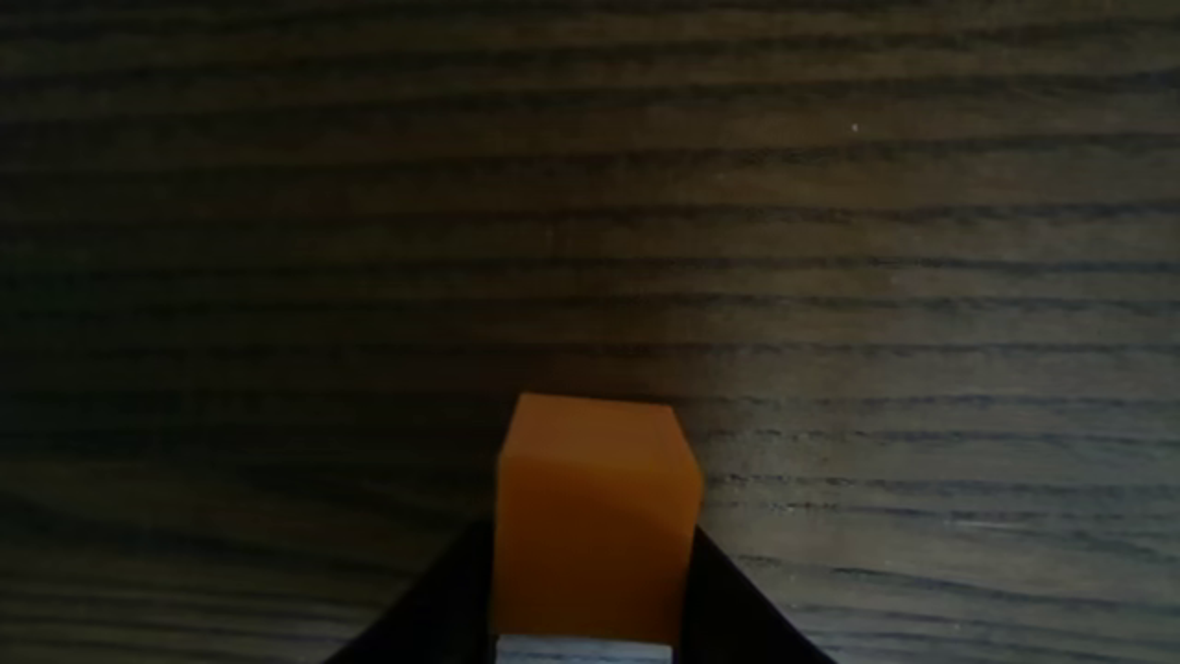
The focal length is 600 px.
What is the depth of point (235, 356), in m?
0.098
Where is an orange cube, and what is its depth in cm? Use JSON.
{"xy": [600, 489], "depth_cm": 7.5}
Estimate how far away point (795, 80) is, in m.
0.091
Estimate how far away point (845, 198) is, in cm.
9.6
